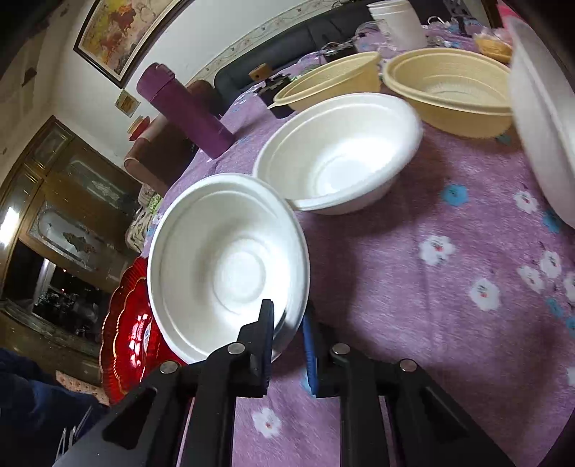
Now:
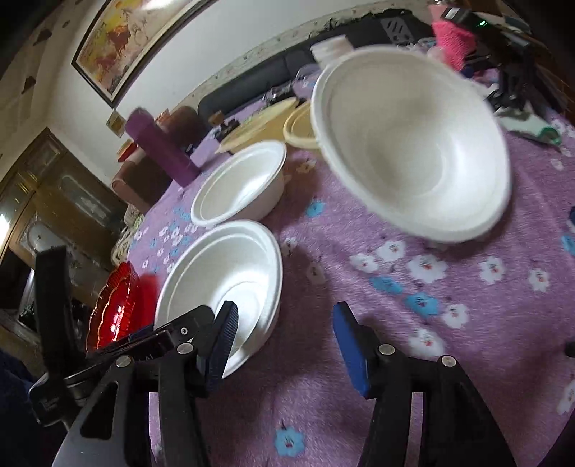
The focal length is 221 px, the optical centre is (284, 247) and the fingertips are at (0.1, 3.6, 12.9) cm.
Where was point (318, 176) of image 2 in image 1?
[439, 150]
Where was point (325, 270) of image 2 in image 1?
[499, 291]
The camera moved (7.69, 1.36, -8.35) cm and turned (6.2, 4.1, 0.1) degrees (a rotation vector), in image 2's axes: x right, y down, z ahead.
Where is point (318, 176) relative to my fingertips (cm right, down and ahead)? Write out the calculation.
In image 1: (439, 150)
Lens distortion: too large to triangulate
Depth ≈ 22.9 cm
Right of the camera ≈ 3.7 cm
Down from the camera ≈ -7.7 cm
Offset = (right, down, depth) − fingertips = (3.7, -7.7, 22.9) − (0.1, 3.6, 12.9) = (3.6, -11.3, 10.0) cm
Between the fingers? no
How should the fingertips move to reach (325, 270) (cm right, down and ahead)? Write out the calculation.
In image 1: (499, 291)
Lens distortion: too large to triangulate
Depth ≈ 16.4 cm
Right of the camera = (x − centre x) × depth / focal length = (325 − 284) × 16.4 / 221 = 3.0 cm
Down from the camera = (y − centre y) × depth / focal length = (270 − 247) × 16.4 / 221 = 1.7 cm
Offset = (right, down, depth) − fingertips = (3.0, 1.7, 16.4) − (0.1, 3.6, 12.9) = (2.9, -1.9, 3.5) cm
Between the fingers? no
